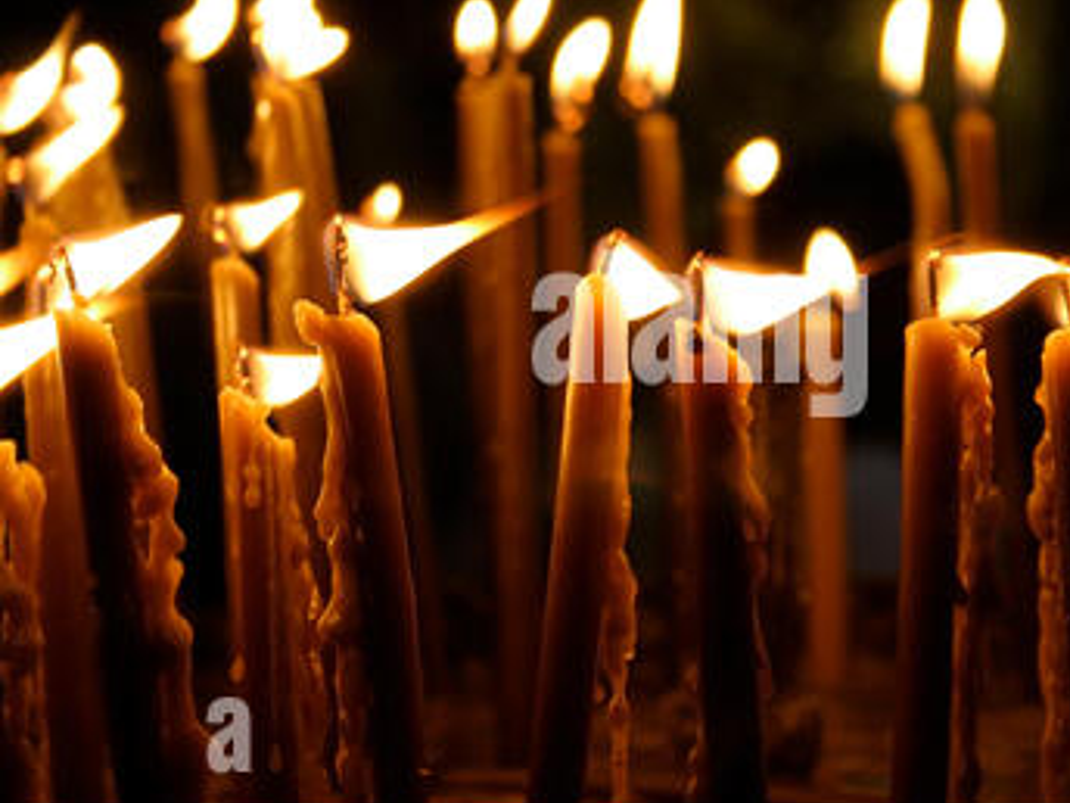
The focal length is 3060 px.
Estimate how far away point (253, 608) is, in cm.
70.9
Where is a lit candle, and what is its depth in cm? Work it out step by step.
Pixel: (371, 505)
Opposite edges: (371, 225), (371, 798)
Size in pixels = 798 - 225 = 573 px
Physical size: about 12.5 cm
Distance from the camera = focal length * physical size / size in pixels = 3060 * 12.5 / 573 = 66.8 cm
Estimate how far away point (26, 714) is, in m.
0.685
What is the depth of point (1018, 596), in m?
0.903
